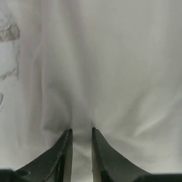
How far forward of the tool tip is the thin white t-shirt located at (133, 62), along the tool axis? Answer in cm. 4
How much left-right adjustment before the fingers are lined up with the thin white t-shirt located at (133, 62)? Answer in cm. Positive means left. -4
